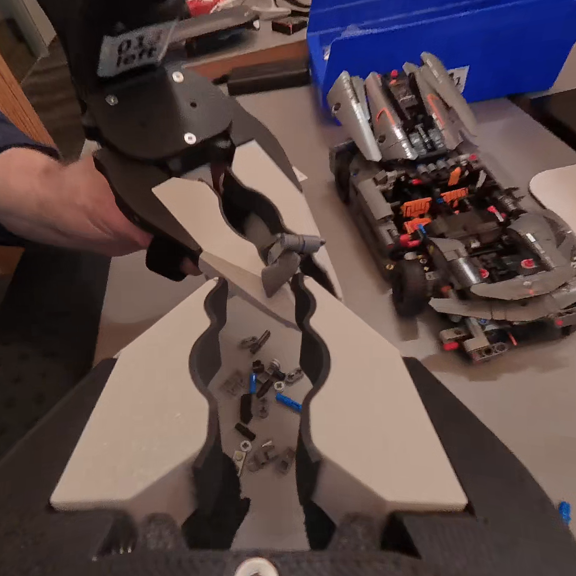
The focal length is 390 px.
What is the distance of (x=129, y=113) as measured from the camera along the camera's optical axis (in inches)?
7.67

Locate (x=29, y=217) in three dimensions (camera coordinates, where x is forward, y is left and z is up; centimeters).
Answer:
(29.4, 20.6, 5.4)

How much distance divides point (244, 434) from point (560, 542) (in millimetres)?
222

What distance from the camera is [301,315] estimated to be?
0.12 meters

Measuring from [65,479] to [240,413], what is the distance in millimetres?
217

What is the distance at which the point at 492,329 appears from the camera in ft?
0.94

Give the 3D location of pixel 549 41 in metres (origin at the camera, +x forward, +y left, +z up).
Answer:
(0.475, -0.285, 0.269)

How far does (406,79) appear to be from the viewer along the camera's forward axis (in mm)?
383

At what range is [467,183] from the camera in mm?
378

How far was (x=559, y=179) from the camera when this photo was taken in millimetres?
400

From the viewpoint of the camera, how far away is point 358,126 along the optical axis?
364 mm

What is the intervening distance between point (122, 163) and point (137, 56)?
53mm

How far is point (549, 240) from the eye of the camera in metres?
0.28

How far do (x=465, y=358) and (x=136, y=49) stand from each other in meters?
0.28

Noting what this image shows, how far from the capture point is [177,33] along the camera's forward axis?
65.5 cm

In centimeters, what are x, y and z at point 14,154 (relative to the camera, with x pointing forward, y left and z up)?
(30.2, 22.2, 10.5)

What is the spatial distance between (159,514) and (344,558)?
0.093 ft
